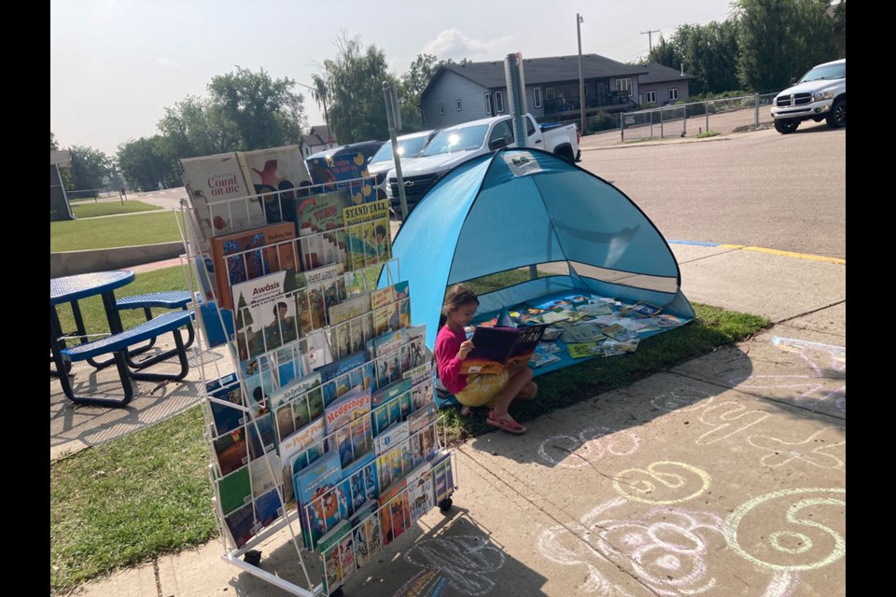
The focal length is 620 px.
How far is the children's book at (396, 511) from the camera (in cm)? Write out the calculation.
Edge pixels: (404, 478), (383, 544)
True size ≈ 31.4 cm
Apparent size = √((404 - 383)² + (544 - 478)²) = 69 px
Distance from the camera = focal length × true size / apparent size = 620 × 31.4 / 69 = 282.1 cm
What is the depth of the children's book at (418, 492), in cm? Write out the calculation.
Edge pixels: (428, 462), (411, 522)
True size ≈ 30.4 cm
Apparent size = √((428 - 411)² + (522 - 462)²) = 62 px
Distance from the camera = focal length × true size / apparent size = 620 × 30.4 / 62 = 304.0 cm
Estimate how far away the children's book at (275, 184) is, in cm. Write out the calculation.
Edge pixels: (275, 147), (275, 223)
True size ≈ 30.8 cm
Apparent size = 223 - 147 = 76 px
Distance from the camera = focal length × true size / apparent size = 620 × 30.8 / 76 = 251.3 cm
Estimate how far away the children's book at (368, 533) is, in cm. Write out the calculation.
Edge pixels: (375, 499), (357, 568)
True size ≈ 30.7 cm
Apparent size = √((375 - 357)² + (568 - 499)²) = 71 px
Distance from the camera = focal length × true size / apparent size = 620 × 30.7 / 71 = 268.1 cm
